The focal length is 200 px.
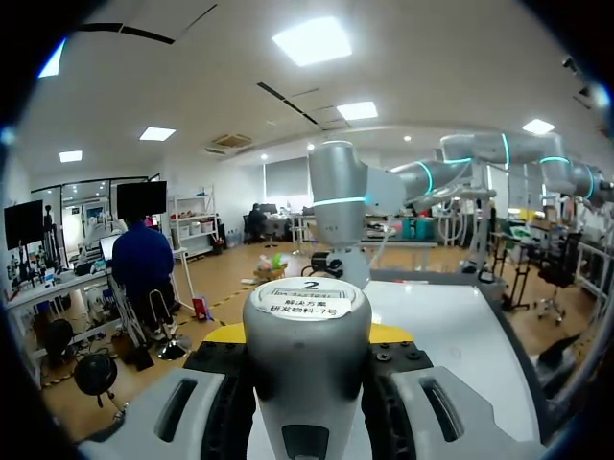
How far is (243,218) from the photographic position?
217.39 inches

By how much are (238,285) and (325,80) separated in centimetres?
301.1

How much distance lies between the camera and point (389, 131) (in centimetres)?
352.7

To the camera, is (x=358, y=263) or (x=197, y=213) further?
(x=197, y=213)

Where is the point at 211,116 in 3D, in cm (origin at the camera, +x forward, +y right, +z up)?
(251.5, -159.4, 192.5)

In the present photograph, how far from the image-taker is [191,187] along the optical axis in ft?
13.77

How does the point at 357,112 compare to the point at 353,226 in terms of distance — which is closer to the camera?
the point at 353,226

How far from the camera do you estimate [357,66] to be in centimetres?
163.4

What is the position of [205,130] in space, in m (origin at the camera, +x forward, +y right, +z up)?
(2.989, -1.954, 1.966)

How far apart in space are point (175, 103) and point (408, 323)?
10.569ft

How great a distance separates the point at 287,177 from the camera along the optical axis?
547.1 cm

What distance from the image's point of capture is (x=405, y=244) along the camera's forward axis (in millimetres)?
1505

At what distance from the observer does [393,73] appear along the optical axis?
1675mm

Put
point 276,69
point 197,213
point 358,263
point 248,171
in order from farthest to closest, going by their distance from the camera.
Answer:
point 248,171 > point 197,213 > point 276,69 > point 358,263

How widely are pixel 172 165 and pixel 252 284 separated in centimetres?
353.4

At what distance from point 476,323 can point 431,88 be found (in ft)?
9.58

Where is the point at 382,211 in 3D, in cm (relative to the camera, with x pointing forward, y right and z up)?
(39.6, 14.3, 5.4)

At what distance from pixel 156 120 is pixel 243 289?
2.96m

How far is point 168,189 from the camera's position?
3.74 meters

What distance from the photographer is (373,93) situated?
88.32 inches

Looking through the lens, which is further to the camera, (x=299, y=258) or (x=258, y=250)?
(x=258, y=250)

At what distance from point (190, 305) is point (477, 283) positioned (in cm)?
266.1

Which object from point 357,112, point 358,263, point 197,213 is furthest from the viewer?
point 197,213
